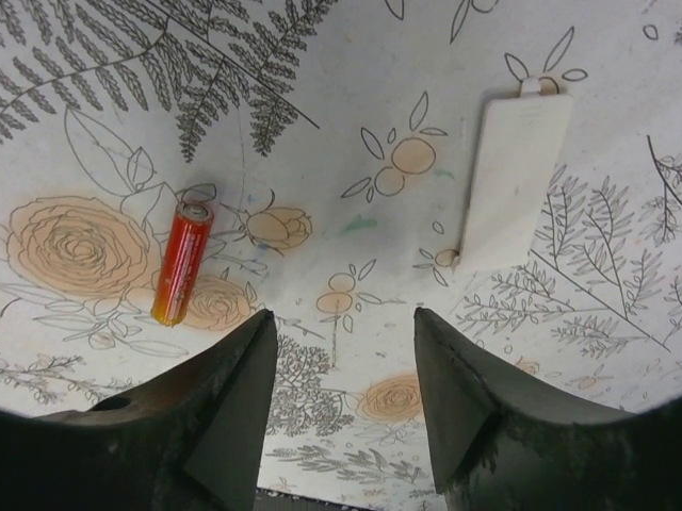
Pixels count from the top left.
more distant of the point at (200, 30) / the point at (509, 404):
point at (200, 30)
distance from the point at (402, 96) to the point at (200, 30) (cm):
4.9
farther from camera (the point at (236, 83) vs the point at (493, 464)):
point at (236, 83)
